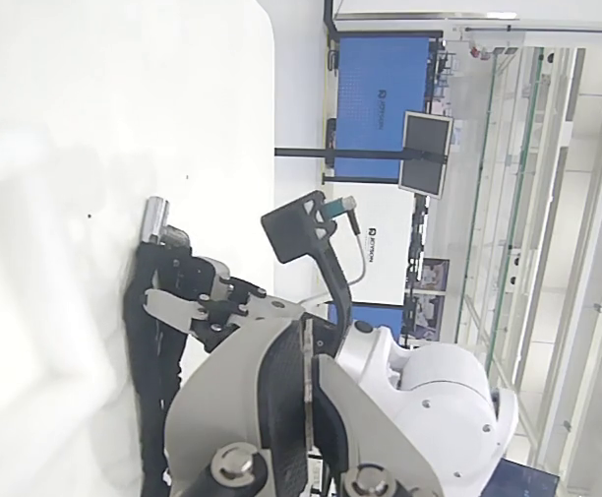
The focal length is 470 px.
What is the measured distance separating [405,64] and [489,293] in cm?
271.7

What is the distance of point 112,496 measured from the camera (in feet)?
1.213

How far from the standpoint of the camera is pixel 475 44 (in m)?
4.110

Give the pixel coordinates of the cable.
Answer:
[148,405]

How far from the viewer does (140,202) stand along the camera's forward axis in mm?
420

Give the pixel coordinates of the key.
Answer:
[308,397]

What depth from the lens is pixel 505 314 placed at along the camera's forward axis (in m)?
5.584

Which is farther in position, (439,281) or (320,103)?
(439,281)

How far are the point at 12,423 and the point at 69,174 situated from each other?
16.6 centimetres

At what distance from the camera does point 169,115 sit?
47.2 centimetres

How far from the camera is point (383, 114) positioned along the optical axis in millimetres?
4300

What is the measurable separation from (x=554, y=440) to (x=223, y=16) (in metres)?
6.022

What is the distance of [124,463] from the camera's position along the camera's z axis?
392mm

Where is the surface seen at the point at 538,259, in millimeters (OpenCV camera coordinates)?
(2654, 112, 5292)

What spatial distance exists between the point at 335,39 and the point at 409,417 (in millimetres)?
4538

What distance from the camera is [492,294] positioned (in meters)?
5.494

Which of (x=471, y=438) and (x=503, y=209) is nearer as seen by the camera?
(x=471, y=438)

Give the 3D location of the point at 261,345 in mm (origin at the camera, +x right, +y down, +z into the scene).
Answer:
(-10, 24, 115)

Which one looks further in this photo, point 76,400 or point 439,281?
point 439,281
